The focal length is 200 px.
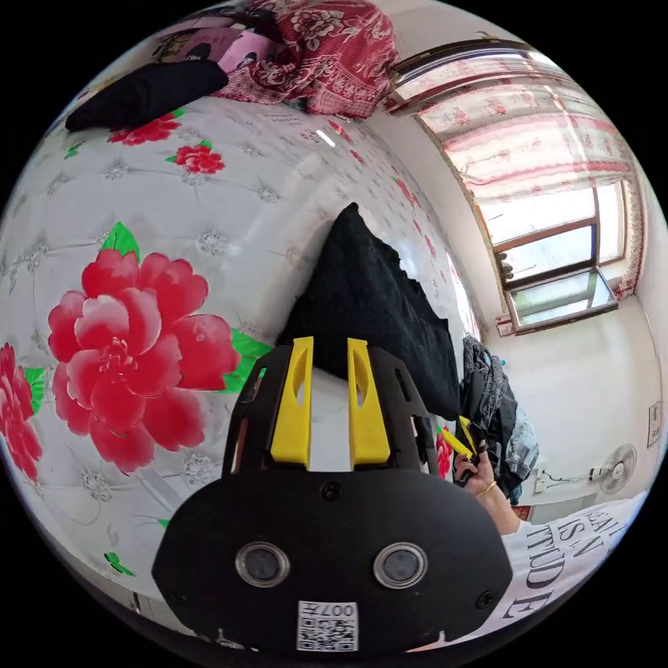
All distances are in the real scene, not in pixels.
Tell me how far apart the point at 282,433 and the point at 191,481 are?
161 millimetres

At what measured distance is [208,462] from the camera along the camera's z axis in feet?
0.461

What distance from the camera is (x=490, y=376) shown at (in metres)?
0.885

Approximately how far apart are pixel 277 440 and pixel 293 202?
35.4 centimetres

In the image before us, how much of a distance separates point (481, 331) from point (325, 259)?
2674 mm

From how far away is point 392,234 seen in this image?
568 mm

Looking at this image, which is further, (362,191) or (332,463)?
(362,191)

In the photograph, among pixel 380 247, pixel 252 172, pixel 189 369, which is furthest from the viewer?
pixel 380 247

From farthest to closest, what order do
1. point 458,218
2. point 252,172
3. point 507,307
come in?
1. point 507,307
2. point 458,218
3. point 252,172

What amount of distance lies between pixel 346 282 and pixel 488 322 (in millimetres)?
2745

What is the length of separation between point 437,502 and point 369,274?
0.303m

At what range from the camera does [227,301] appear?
18.8cm

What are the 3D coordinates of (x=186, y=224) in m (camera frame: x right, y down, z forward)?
(-0.169, -0.130, 0.159)

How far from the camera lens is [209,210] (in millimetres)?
180

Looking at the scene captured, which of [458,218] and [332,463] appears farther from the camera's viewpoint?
[458,218]

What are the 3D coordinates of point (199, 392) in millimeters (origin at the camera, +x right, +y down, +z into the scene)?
(-127, 50, 152)

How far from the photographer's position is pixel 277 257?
0.244 m

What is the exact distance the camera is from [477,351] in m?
0.959

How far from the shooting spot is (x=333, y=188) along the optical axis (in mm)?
385

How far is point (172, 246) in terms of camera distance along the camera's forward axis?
148 mm

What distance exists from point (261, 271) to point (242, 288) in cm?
3.7

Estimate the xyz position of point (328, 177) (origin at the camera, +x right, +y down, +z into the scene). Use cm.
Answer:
(-1.6, -40.0, 38.3)

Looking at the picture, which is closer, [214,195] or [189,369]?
[189,369]
